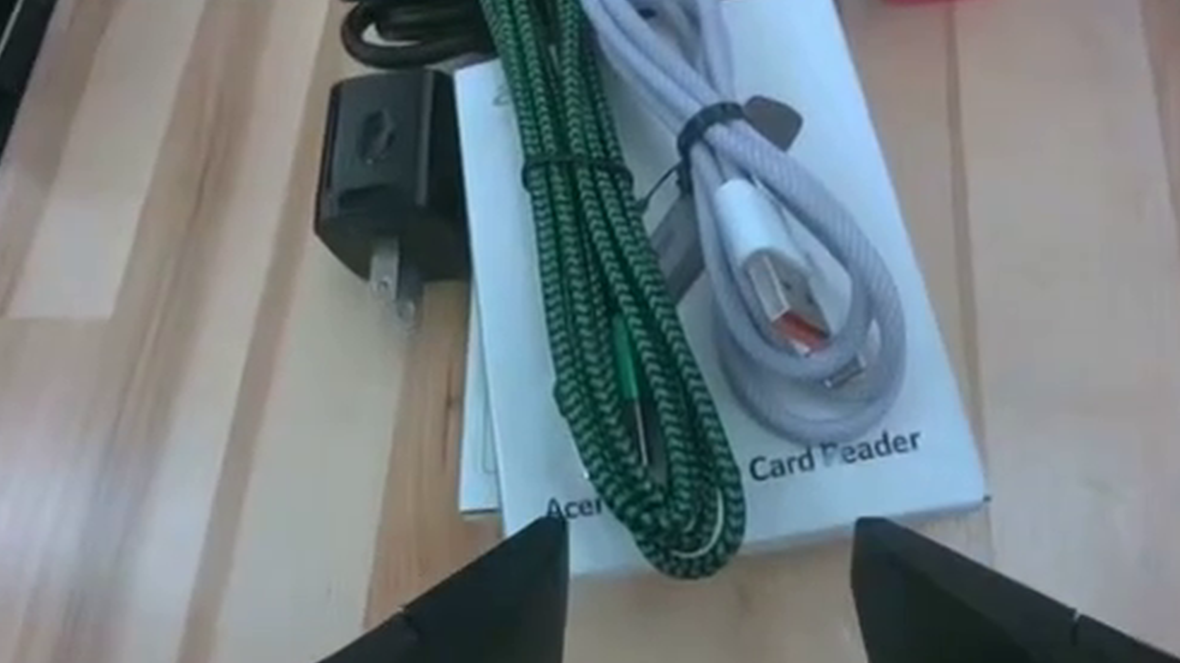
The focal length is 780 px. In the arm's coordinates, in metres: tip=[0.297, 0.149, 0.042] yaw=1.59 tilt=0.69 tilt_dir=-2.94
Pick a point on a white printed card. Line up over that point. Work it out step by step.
White printed card: pixel (926, 426)
Spot straight below the gripper: (721, 558)
Offset right in the image ≈ 0.036 m
Offset up in the image ≈ 0.024 m
Image right, in the arm's axes = (cos(yaw), sin(yaw)) = (cos(1.59), sin(1.59)) = (-0.019, 1.000)
Image up, in the arm's axes = (-sin(yaw), cos(yaw)) = (-1.000, -0.019)
Move = offset right × image right + offset up × image up = 0.036 × (-0.019, 1.000) + 0.024 × (-1.000, -0.019) = (-0.025, 0.036) m
Goal = tip + move = (0.297, 0.149) + (-0.025, 0.036) = (0.272, 0.185) m
Distance to move = √((-0.025)² + 0.036²) = 0.044 m
Lined up before the move (within 0.02 m)? 0.044 ≥ 0.02, so no
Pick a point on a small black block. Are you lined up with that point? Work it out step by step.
Small black block: pixel (388, 152)
Spot straight below the gripper: (721, 558)
Offset right in the image ≈ -0.071 m
Offset up in the image ≈ 0.092 m
Image right, in the arm's axes = (cos(yaw), sin(yaw)) = (cos(1.59), sin(1.59)) = (-0.019, 1.000)
Image up, in the arm's axes = (-sin(yaw), cos(yaw)) = (-1.000, -0.019)
Move = offset right × image right + offset up × image up = -0.071 × (-0.019, 1.000) + 0.092 × (-1.000, -0.019) = (-0.091, -0.073) m
Goal = tip + move = (0.297, 0.149) + (-0.091, -0.073) = (0.206, 0.076) m
Distance to move = √((-0.091)² + (-0.073)²) = 0.117 m
Lined up (within 0.02 m)? 0.117 ≥ 0.02, so no
